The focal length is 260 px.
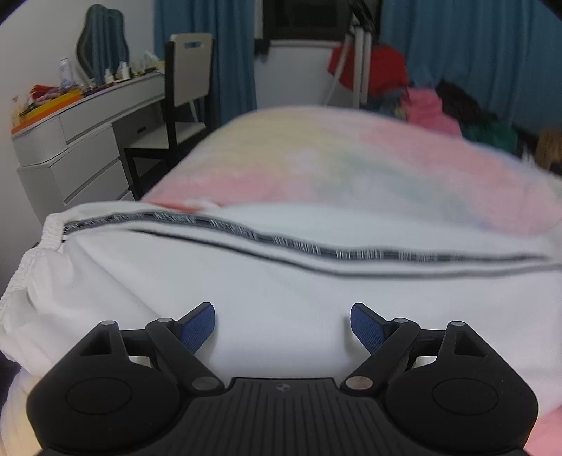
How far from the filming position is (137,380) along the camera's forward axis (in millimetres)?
55

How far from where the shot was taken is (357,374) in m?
0.065

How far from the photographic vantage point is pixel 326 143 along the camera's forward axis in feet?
1.518

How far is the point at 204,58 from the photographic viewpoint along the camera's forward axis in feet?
3.486

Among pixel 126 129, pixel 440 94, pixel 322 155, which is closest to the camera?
pixel 322 155

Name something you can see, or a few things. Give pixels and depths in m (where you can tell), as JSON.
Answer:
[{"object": "white garment", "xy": [281, 281]}, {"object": "pastel bed", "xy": [334, 165], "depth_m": 0.408}]

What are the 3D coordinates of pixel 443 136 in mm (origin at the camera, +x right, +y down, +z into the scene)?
(394, -262, 517)

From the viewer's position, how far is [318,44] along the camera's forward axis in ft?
4.304

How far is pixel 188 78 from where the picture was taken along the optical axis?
1.033 m

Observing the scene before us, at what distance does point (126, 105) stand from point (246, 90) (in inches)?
34.15

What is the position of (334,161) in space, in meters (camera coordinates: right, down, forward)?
(0.087, -0.138, 0.419)

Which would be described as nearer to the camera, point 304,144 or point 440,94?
point 304,144

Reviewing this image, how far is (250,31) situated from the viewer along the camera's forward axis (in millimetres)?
1261

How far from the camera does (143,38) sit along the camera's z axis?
1246 mm

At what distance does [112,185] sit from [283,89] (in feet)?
4.077

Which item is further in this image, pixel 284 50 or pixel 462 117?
pixel 284 50

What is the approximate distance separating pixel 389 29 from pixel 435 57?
1.096ft

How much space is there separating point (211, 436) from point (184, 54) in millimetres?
1329
